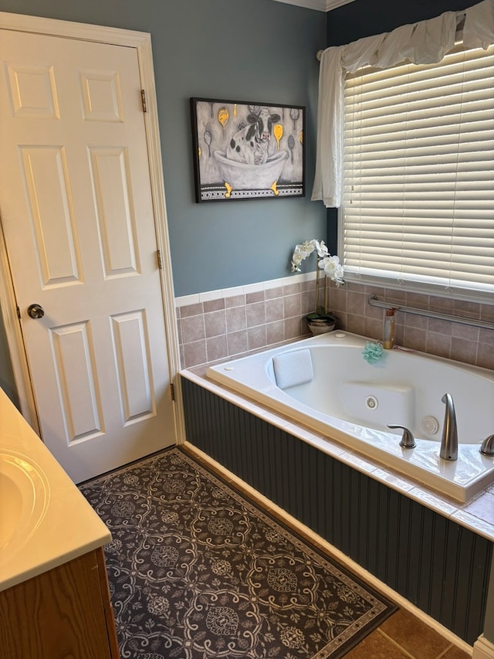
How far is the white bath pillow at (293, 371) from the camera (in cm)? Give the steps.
Edge pixels: (274, 373), (312, 365)
True size ≈ 23.8 cm
Size in the image = √((312 − 274)² + (373 − 365)²) = 39 px
Focal length ≈ 500 px
Distance from the camera = focal length × true size ÷ size in the image = 500 × 23.8 ÷ 39 = 305.1 cm
